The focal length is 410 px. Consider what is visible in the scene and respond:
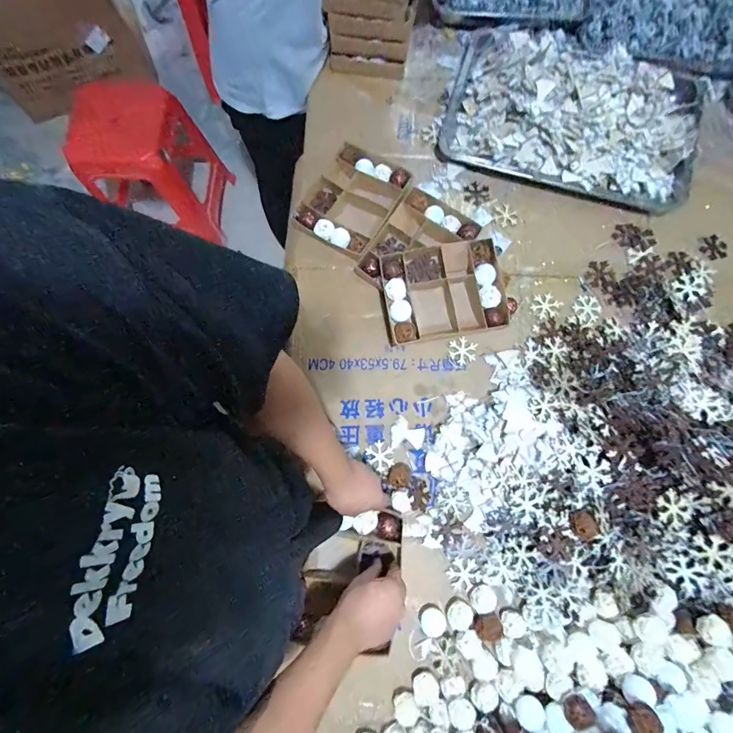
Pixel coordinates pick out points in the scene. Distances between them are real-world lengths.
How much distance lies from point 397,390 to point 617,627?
501 mm

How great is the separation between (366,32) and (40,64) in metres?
1.671

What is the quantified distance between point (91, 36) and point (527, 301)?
202.3cm

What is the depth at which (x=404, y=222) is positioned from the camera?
2.591ft

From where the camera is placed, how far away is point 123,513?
0.190 meters

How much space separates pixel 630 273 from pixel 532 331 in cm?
22.1

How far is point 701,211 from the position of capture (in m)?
0.794

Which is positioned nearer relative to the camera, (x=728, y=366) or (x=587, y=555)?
(x=587, y=555)

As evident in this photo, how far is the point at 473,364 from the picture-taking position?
29.82 inches

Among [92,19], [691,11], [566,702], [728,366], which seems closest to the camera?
[566,702]

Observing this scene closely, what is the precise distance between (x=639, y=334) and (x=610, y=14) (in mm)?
667

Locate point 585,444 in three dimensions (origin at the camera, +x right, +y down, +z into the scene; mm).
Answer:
(371, 132, 685)

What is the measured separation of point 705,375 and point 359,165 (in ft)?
2.469

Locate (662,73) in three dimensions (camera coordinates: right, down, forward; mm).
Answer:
(595, -587, 813)

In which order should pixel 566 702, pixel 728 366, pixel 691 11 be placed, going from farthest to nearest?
1. pixel 691 11
2. pixel 728 366
3. pixel 566 702

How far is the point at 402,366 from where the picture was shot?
76.5 centimetres

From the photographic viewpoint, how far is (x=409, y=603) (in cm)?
68.1

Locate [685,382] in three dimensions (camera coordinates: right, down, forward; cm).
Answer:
(54.5, 2.7, 69.1)

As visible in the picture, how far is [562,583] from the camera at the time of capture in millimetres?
628

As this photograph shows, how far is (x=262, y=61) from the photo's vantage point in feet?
2.859

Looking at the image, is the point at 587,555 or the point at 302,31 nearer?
the point at 587,555

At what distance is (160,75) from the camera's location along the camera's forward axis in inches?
71.84

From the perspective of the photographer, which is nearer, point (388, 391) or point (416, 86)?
point (388, 391)
